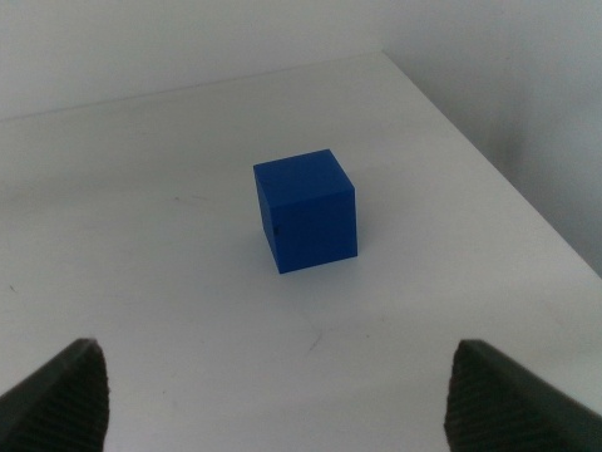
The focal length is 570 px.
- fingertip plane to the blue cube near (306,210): 0.208 m
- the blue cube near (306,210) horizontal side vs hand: right
